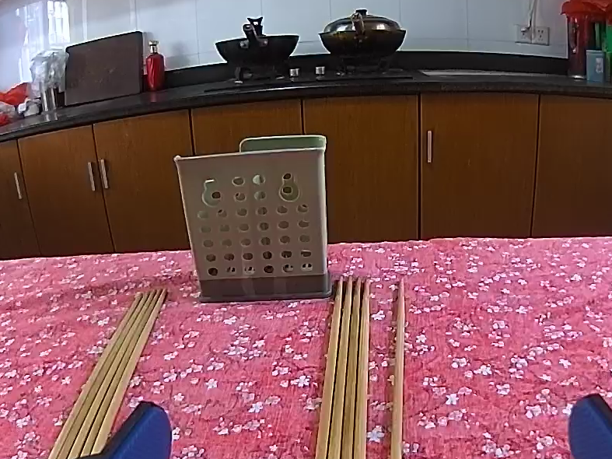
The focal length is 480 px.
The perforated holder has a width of 13 cm.
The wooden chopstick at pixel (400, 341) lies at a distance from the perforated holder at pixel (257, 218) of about 17 cm.
